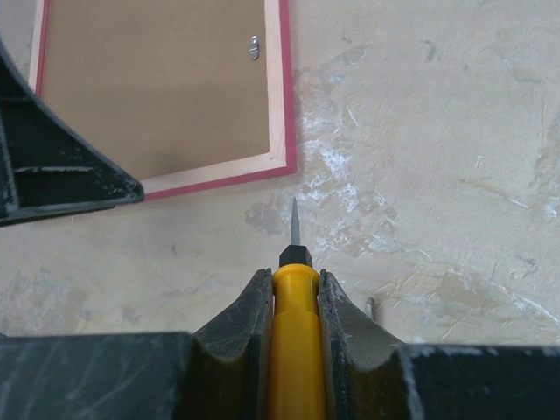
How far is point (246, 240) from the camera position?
321mm

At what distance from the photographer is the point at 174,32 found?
39.0 cm

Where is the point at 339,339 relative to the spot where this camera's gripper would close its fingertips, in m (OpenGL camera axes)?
(0.006, 0.001, 0.068)

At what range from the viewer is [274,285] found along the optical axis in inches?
5.00

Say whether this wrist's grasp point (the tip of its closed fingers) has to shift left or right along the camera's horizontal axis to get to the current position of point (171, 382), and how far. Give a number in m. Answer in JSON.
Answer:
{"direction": "left", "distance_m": 0.017}

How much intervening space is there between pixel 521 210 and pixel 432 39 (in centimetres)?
14.3

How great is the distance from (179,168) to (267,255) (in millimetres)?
118

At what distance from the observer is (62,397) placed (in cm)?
3.2

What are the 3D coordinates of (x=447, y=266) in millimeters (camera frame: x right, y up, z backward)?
(113, -38, -248)

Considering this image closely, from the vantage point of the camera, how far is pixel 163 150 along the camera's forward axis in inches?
14.41

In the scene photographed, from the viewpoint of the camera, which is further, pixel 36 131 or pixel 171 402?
pixel 36 131

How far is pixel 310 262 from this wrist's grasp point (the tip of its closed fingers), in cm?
0.9

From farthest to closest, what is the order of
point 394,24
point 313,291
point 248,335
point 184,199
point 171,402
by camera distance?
point 184,199
point 394,24
point 313,291
point 248,335
point 171,402

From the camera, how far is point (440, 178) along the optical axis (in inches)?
10.23

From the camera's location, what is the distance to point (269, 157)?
303 mm

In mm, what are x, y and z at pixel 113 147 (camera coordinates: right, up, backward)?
(-170, 64, -399)

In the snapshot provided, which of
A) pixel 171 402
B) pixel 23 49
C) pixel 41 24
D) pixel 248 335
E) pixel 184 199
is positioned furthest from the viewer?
pixel 23 49

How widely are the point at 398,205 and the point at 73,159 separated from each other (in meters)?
0.214

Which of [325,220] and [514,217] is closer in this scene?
[514,217]

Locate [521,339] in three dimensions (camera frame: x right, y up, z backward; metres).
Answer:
(0.148, -0.080, -0.222)

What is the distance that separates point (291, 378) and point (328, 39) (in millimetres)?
296

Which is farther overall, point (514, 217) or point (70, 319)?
point (70, 319)

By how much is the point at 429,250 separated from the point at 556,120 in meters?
0.117

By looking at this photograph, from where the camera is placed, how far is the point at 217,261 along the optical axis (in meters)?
0.330

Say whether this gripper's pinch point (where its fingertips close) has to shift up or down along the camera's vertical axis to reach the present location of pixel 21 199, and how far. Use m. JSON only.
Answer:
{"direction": "up", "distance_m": 0.034}

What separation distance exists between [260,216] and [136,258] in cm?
13.8

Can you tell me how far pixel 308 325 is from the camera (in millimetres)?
108
